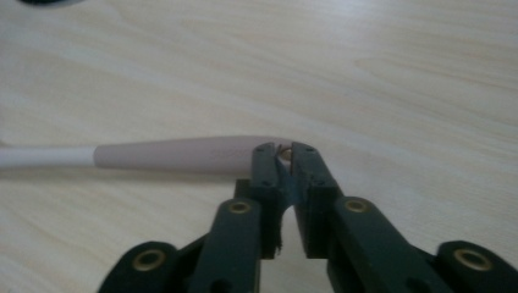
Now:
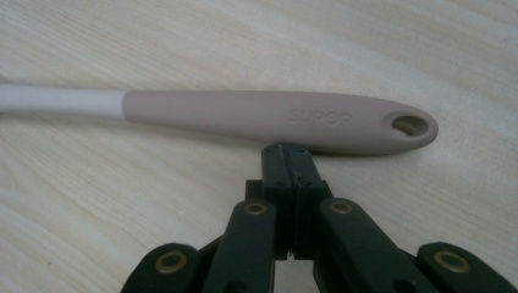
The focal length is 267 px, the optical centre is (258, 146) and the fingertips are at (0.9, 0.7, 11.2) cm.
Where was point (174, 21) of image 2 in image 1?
[142, 96]
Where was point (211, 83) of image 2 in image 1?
[165, 133]
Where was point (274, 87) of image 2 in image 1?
[209, 133]
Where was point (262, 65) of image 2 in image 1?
[200, 120]
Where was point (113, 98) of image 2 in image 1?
[86, 151]
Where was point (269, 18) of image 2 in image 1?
[205, 91]
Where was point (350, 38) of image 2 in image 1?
[255, 99]
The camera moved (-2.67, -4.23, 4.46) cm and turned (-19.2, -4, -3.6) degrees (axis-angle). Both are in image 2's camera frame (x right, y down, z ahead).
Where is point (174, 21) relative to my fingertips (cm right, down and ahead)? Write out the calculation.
Same point in image 1: (142, 96)
Lens distortion: small
Corrected for the turn = (142, 96) rotated by (19.2, 4, 3.6) degrees = (156, -12)
Parallax in y = -12 - 21 = -33 px
Pixels from centre = -12 - 146 = -158 px
Depth = (focal length × move down - pixels from centre × move ahead) / parallax = (267 × (-4.23) - (-158) × 4.46) / (-33) = (-1129.41 - (-704.68)) / (-33) = -424.73 / (-33) = 12.9 cm
Right of the camera = (x - centre x) × depth / focal length = (174 - 258) × 12.9 / 267 = -4.1 cm
Down from the camera = (y - centre y) × depth / focal length = (21 - 146) × 12.9 / 267 = -6.0 cm
Offset = (right, down, depth) - fingertips = (-4.1, -6.0, 12.9) - (0.9, 0.7, 11.2) = (-5.0, -6.7, 1.7) cm
Is that point where the fingertips would close? no
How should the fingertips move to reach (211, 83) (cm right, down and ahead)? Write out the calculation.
Same point in image 1: (165, 133)
Lens distortion: small
Corrected for the turn = (165, 133) rotated by (19.2, 4, 3.6) degrees = (183, 34)
Parallax in y = 34 - 83 = -49 px
Pixels from centre = 34 - 146 = -112 px
Depth = (focal length × move down - pixels from centre × move ahead) / parallax = (267 × (-4.23) - (-112) × 4.46) / (-49) = (-1129.41 - (-499.52)) / (-49) = -629.89 / (-49) = 12.9 cm
Right of the camera = (x - centre x) × depth / focal length = (211 - 258) × 12.9 / 267 = -2.3 cm
Down from the camera = (y - centre y) × depth / focal length = (83 - 146) × 12.9 / 267 = -3.0 cm
Offset = (right, down, depth) - fingertips = (-2.3, -3.0, 12.9) - (0.9, 0.7, 11.2) = (-3.2, -3.7, 1.7) cm
Is that point where the fingertips would close? no
